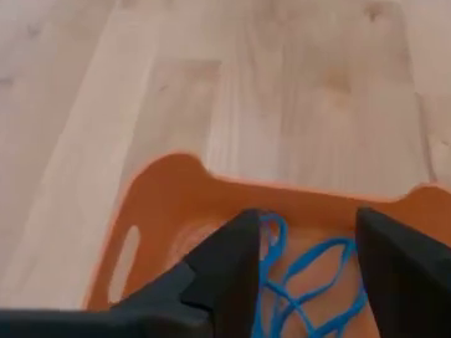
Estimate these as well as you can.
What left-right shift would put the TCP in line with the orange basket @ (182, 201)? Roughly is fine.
left: 0.06 metres

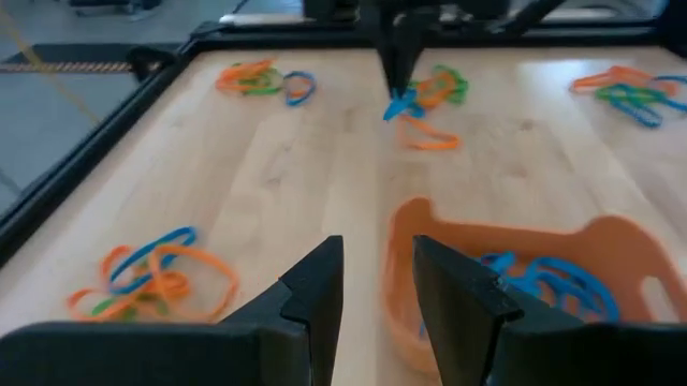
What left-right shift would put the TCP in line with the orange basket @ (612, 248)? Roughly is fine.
right: 0.16 metres

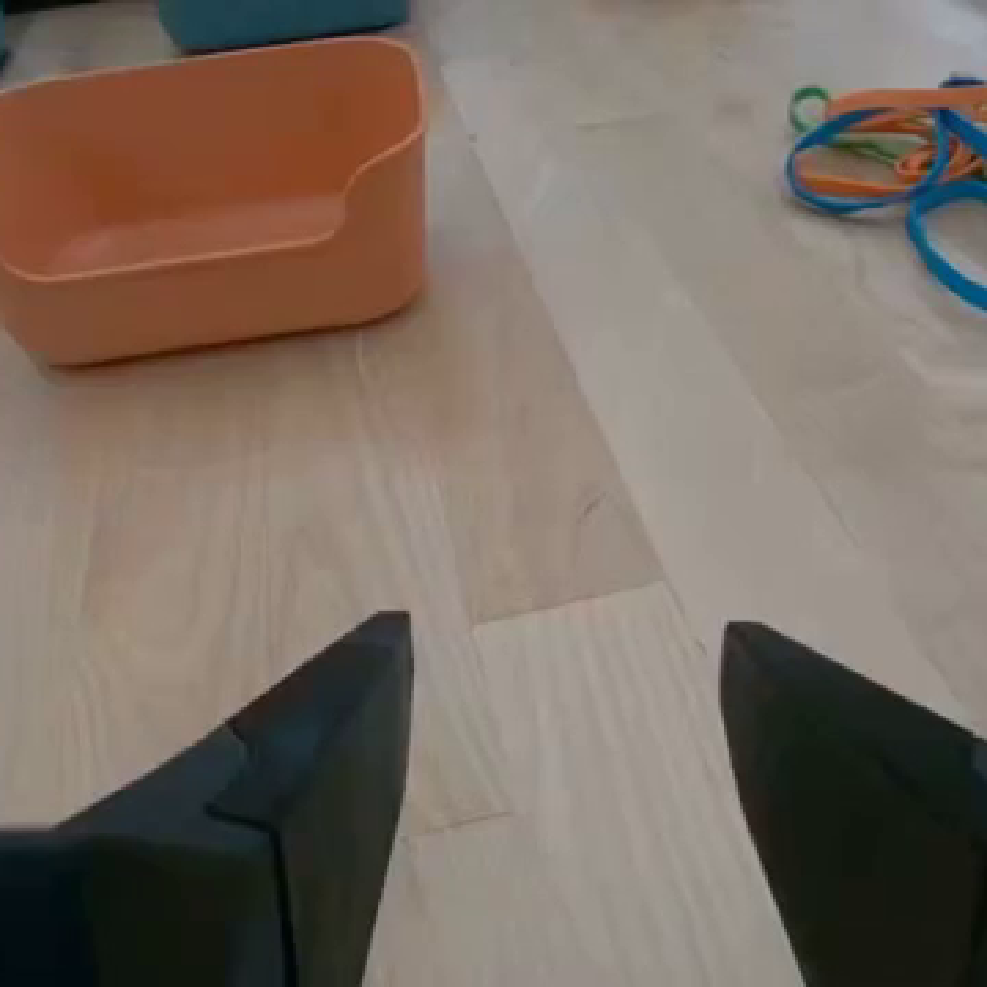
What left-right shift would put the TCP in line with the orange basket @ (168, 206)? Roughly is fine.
left: 0.13 metres

